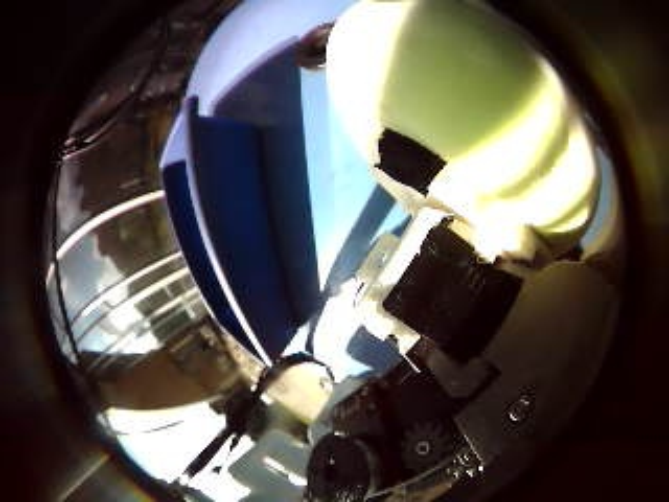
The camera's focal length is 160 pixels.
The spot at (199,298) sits 299 cm from the camera.
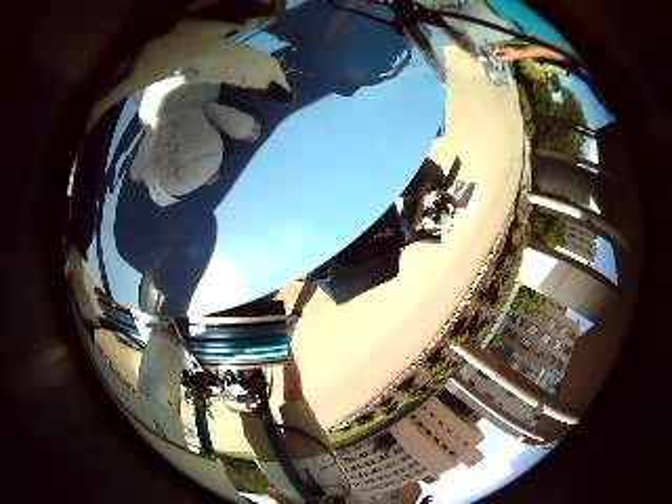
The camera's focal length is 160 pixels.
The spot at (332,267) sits 57 cm from the camera.
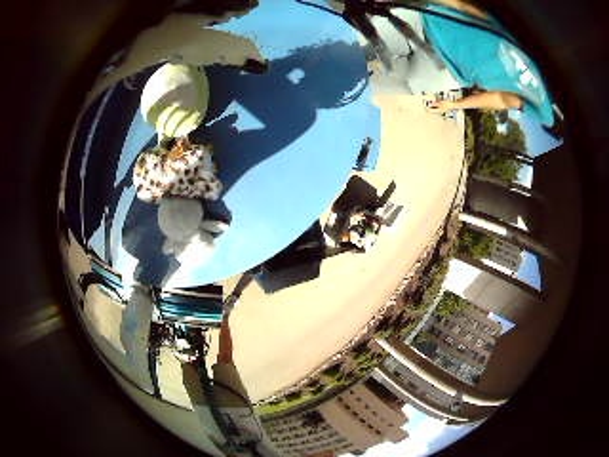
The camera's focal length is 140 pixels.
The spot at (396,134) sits 167 cm from the camera.
